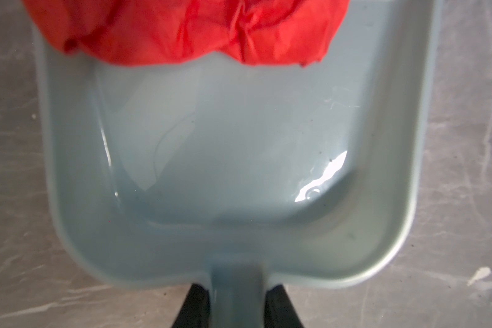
### I need the distance between the fingertips and the pale blue dustpan @ (236,143). Answer in cm.
5.4

